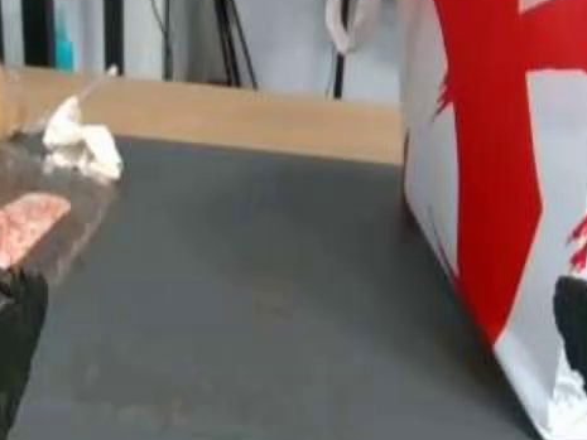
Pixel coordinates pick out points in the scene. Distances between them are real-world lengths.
how far pixel <385, 69> from pixel <275, 6>
Round it.
=> 2 feet
What's the camera-distance offset of pixel <385, 69> beyond pixel <422, 191>? Round it.
=> 9 feet
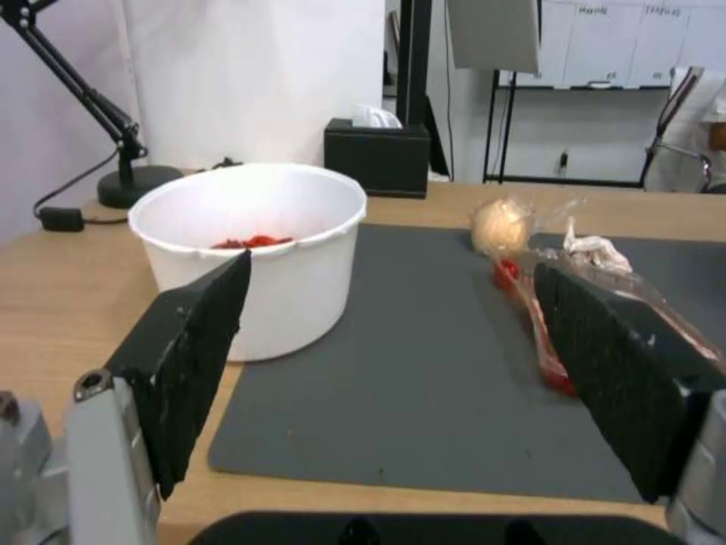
how far the bowl seen at <259, 253> from pixel <468, 59>
Round it.
=> 6 feet
What's the camera-distance offset of pixel <646, 116> beyond pixel <468, 59>? Round it.
=> 3 feet
